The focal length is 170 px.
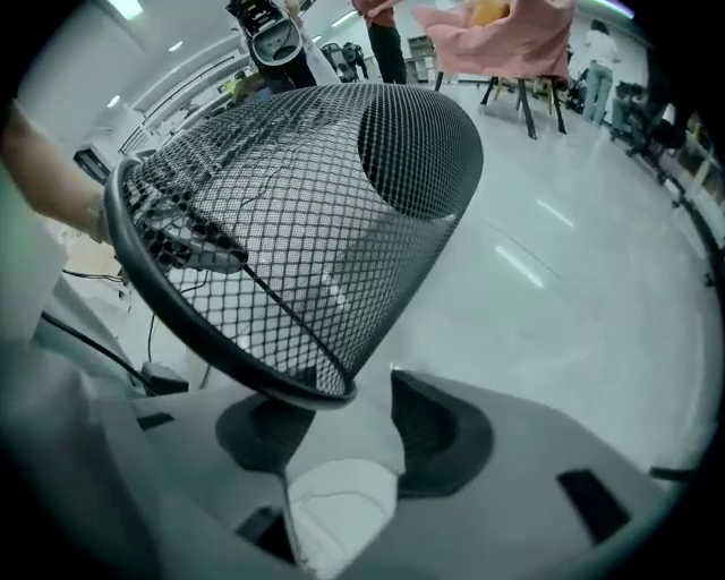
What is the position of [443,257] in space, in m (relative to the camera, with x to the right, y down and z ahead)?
(0.129, -0.045, 0.228)

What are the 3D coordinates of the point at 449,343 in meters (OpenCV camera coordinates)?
(0.111, 0.064, 0.180)

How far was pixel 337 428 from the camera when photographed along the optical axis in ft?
0.532

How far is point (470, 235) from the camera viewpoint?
22.8cm

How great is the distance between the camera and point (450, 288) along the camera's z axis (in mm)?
207

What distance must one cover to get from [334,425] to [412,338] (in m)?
0.137

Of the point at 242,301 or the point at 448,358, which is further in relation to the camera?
the point at 242,301

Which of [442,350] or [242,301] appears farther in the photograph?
[242,301]

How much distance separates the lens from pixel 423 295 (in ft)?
0.704

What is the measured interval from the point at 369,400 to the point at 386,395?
20 millimetres

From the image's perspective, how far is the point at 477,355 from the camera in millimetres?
164

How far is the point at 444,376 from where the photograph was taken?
166mm

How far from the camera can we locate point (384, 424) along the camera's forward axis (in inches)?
6.11

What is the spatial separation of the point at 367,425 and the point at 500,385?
6.11 inches

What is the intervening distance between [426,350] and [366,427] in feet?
0.361

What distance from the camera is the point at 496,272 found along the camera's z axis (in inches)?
7.64

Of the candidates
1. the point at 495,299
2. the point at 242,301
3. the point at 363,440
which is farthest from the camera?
the point at 242,301

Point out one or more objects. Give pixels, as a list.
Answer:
- wastebasket (318, 194)
